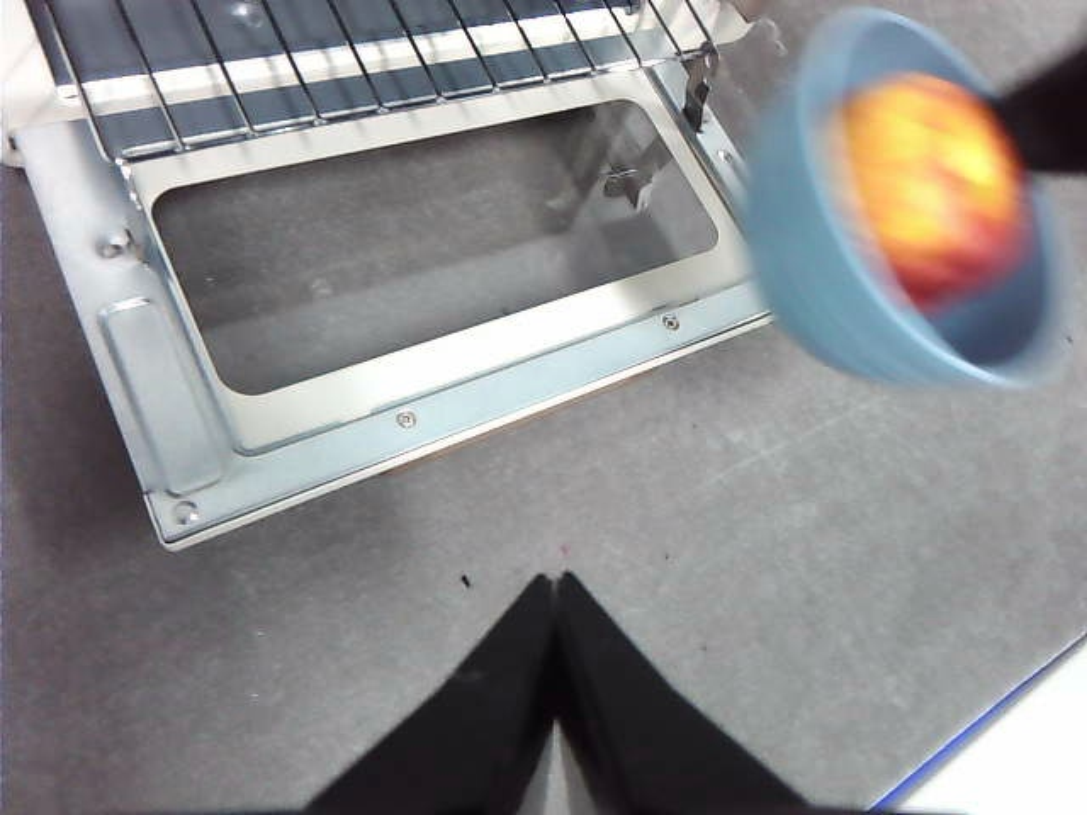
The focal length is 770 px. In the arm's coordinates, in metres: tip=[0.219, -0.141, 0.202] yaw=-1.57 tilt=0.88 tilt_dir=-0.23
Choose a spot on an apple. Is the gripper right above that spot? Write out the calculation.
Apple: at (934, 168)
Where the gripper would land: (427, 724)
Gap right in the image ≈ 0.127 m
Gap up in the image ≈ 0.145 m
Image right, in the arm's axes = (cos(yaw), sin(yaw)) = (cos(-1.57), sin(-1.57)) = (0.001, -1.000)
Image up, in the arm's axes = (-sin(yaw), cos(yaw)) = (1.000, 0.001)
Move = gap right × image right + gap up × image up = 0.127 × (0.001, -1.000) + 0.145 × (1.000, 0.001) = (0.145, -0.127) m
Goal = tip + move = (0.219, -0.141) + (0.145, -0.127) = (0.364, -0.268) m
Distance to move = √(0.145² + (-0.127)²) = 0.193 m
Lined up (within 0.02 m)? 0.193 ≥ 0.02, so no
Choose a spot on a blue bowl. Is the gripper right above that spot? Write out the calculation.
Blue bowl: at (997, 338)
Where the gripper would land: (427, 724)
Gap right in the image ≈ 0.168 m
Gap up in the image ≈ 0.111 m
Image right, in the arm's axes = (cos(yaw), sin(yaw)) = (cos(-1.57), sin(-1.57)) = (0.001, -1.000)
Image up, in the arm's axes = (-sin(yaw), cos(yaw)) = (1.000, 0.001)
Move = gap right × image right + gap up × image up = 0.168 × (0.001, -1.000) + 0.111 × (1.000, 0.001) = (0.111, -0.168) m
Goal = tip + move = (0.219, -0.141) + (0.111, -0.168) = (0.330, -0.309) m
Distance to move = √(0.111² + (-0.168)²) = 0.201 m
Lined up (within 0.02 m)? 0.201 ≥ 0.02, so no
